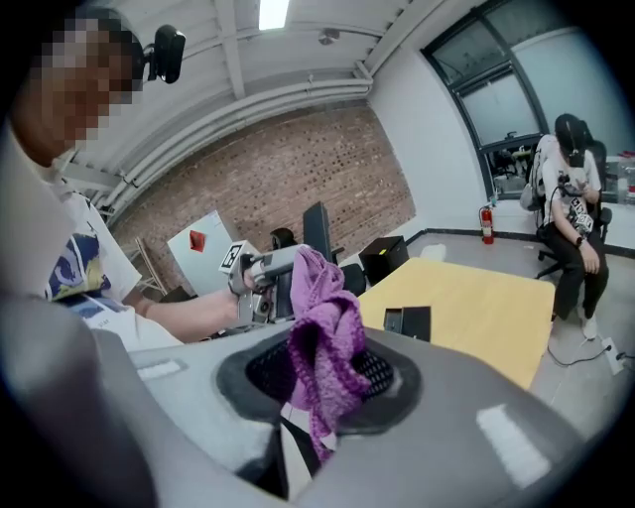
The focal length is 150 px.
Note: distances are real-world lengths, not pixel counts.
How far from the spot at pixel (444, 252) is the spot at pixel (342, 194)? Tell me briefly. approx 1.34 meters
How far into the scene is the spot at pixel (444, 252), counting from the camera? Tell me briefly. Approximately 1.06 meters.
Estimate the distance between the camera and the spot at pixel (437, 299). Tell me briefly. 0.40 meters from the camera.
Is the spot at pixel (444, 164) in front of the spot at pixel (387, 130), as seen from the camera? yes
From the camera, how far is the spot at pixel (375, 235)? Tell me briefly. It's about 2.08 meters away.
